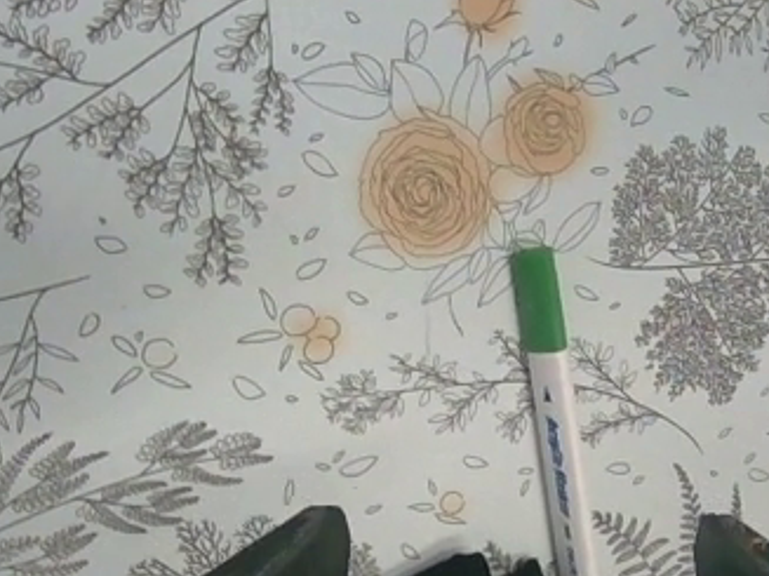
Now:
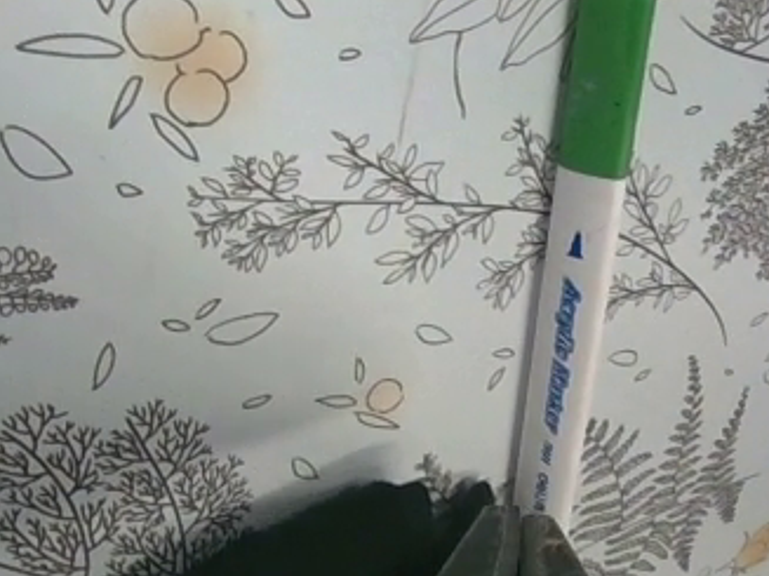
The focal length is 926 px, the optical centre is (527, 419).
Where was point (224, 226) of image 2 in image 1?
[341, 411]
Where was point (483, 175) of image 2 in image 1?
[482, 365]
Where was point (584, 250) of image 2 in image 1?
[552, 396]
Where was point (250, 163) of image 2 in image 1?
[349, 377]
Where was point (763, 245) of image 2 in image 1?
[705, 381]
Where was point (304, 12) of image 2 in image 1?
[365, 301]
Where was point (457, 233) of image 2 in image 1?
[475, 400]
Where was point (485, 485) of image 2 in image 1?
[534, 562]
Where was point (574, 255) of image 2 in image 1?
[547, 400]
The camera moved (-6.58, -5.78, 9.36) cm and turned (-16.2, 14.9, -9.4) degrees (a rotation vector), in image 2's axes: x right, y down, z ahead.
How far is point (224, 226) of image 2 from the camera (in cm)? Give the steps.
In image 1: (341, 411)
Lens distortion: small
With the camera's turn undone = (341, 411) rotated by (16.2, -14.9, 9.4) degrees = (80, 69)
Shift in y = 69 - 226 = -157 px
Pixels from centre = 69 - 419 = -350 px
Depth = (focal length * move down - pixels from centre * move ahead) / shift = (926 * (-5.78) - (-350) * 9.36) / (-157) = (-5352.28 - (-3276)) / (-157) = -2076.28 / (-157) = 13.2 cm
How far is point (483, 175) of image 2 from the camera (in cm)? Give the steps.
In image 1: (482, 365)
Lens distortion: small
With the camera's turn undone = (482, 365) rotated by (16.2, -14.9, 9.4) degrees = (254, 51)
Shift in x = 254 - 483 = -229 px
Pixels from centre = 254 - 527 = -273 px
Depth = (focal length * move right - pixels from centre * move ahead) / shift = (926 * (-6.58) - (-273) * 9.36) / (-229) = (-6093.08 - (-2555.28)) / (-229) = -3537.8 / (-229) = 15.4 cm
